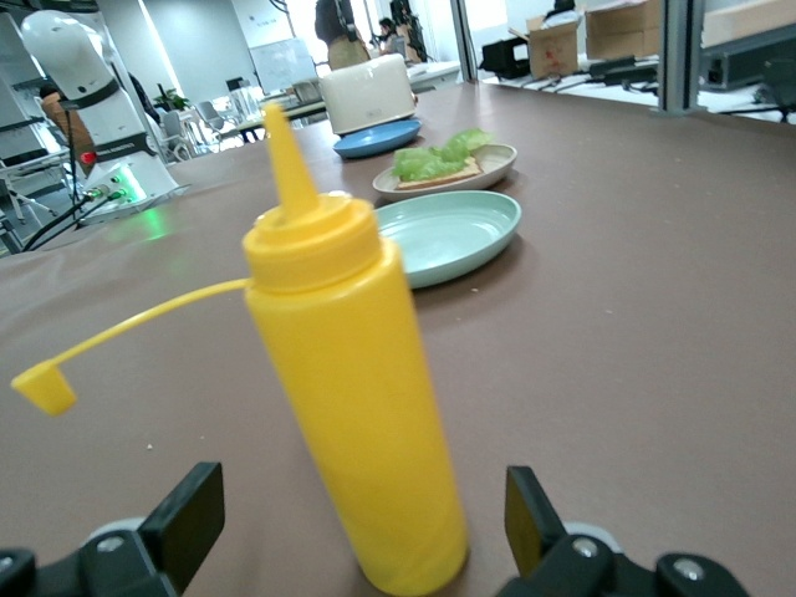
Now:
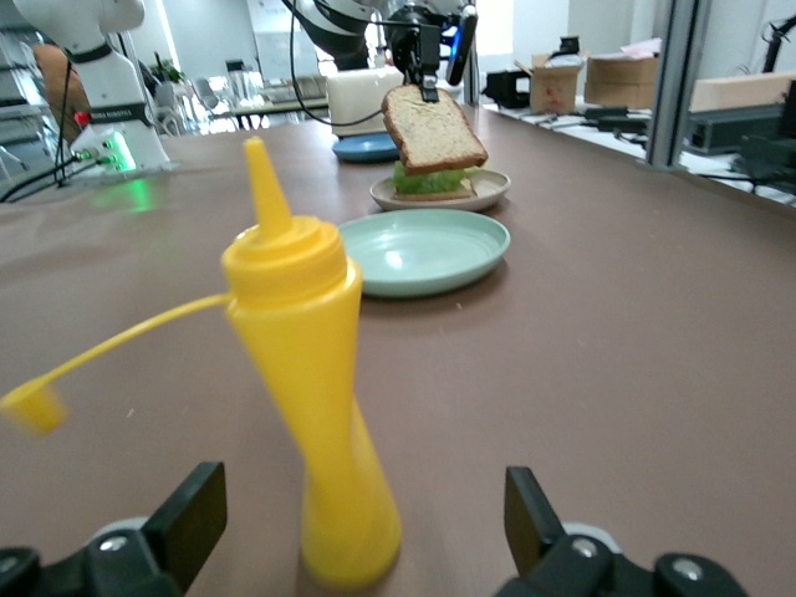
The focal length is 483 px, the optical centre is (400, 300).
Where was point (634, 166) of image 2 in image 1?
[648, 115]
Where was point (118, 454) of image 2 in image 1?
[139, 490]
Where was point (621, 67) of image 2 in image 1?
[622, 15]
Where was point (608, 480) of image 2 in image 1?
[655, 461]
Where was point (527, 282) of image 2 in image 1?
[545, 255]
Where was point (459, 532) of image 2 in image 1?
[493, 538]
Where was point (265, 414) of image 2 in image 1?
[282, 431]
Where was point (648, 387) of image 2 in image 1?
[689, 350]
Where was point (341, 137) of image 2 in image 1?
[342, 135]
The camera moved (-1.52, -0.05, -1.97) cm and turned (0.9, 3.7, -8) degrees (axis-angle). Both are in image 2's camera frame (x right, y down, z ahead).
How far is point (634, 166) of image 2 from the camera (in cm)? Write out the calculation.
In image 1: (648, 115)
Lens distortion: small
With the camera's turn undone = (648, 115) rotated by (-0.9, -3.7, 8) degrees = (630, 162)
Parallax in x = 630 - 634 = -4 px, too small to triangulate
Depth by eye ≈ 78.2 cm
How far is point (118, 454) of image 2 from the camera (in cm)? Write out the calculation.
In image 1: (139, 490)
Lens distortion: small
With the camera's turn undone = (139, 490) rotated by (-0.9, -3.7, 8) degrees = (70, 464)
Parallax in x = 70 - 118 = -48 px
Pixels from centre = 70 - 400 = -330 px
Depth = (focal length * move right - pixels from centre * move ahead) / parallax = (483 * (-1.52) - (-330) * (-1.97)) / (-48) = (-734.16 - 650.1) / (-48) = -1384.26 / (-48) = 28.8 cm
